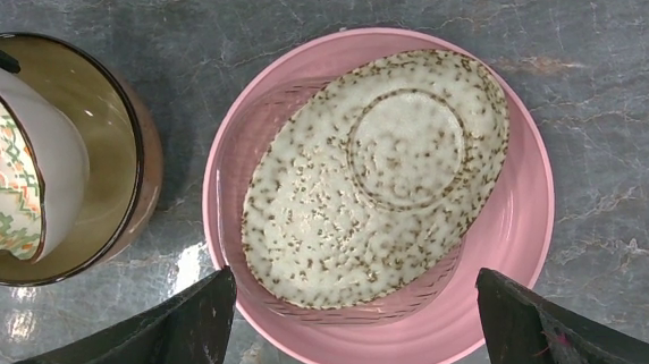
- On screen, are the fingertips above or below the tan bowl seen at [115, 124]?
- below
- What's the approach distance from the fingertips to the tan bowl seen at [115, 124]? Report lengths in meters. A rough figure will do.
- approx. 0.11 m
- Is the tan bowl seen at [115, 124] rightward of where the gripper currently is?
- no
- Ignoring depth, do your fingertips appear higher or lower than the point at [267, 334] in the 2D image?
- higher
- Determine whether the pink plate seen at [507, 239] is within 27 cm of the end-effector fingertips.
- yes
